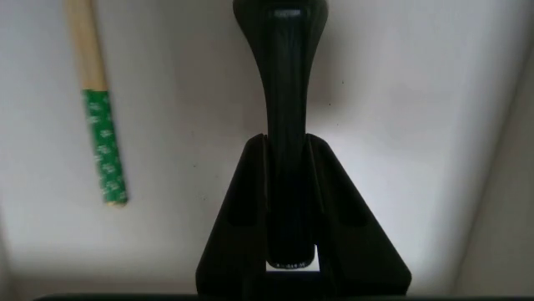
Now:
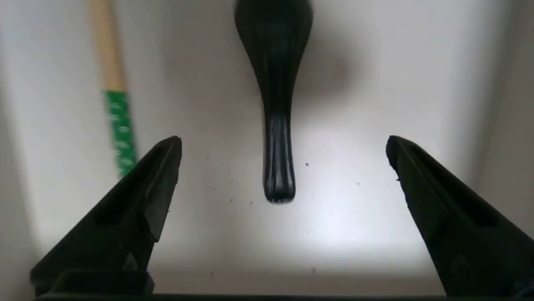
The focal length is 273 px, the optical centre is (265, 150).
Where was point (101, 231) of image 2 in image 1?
on the gripper
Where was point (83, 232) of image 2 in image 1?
on the gripper
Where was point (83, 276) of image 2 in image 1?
on the gripper
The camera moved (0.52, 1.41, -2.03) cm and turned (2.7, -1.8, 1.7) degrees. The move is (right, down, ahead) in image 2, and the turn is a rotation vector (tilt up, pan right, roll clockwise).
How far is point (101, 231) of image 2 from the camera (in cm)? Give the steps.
Match in image 1: it moves with the camera, so can't triangulate
Estimated depth ≈ 7.7 cm
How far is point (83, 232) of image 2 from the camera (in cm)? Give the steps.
Match in image 1: it moves with the camera, so can't triangulate
Estimated depth ≈ 7.6 cm
